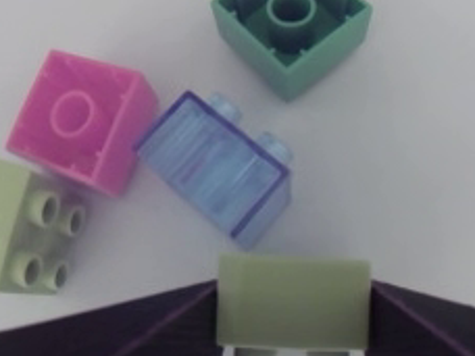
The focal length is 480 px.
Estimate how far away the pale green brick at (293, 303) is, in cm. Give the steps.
Real size ≈ 1.8 cm
Edge pixels: (292, 348), (295, 256)
Size in the image = √((295 − 292)² + (348 − 256)²) = 92 px
Distance from the camera = focal length × real size ÷ size in the image = 480 × 1.8 ÷ 92 = 9.4 cm
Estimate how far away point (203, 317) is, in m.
0.081
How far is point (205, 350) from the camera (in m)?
0.083
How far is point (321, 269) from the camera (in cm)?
8.9
